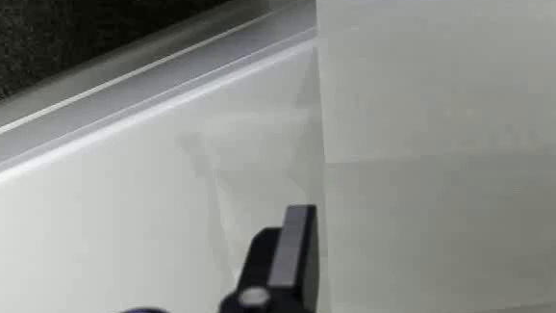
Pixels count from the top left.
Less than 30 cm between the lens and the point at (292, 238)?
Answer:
yes
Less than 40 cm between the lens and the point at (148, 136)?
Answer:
yes
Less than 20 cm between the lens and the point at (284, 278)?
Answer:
yes
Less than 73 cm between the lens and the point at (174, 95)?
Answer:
yes
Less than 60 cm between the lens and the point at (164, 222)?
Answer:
yes
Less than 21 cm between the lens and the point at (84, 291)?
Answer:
no
